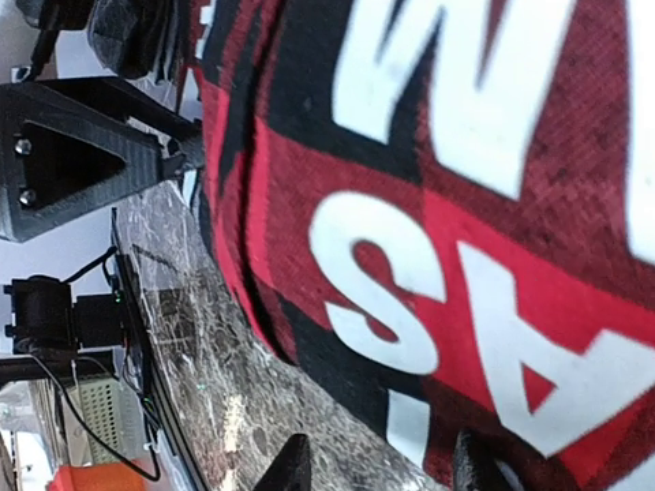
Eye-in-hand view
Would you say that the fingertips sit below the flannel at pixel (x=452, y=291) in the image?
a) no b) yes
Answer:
b)
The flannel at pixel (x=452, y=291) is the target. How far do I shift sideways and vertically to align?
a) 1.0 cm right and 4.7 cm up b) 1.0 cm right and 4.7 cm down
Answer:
a)
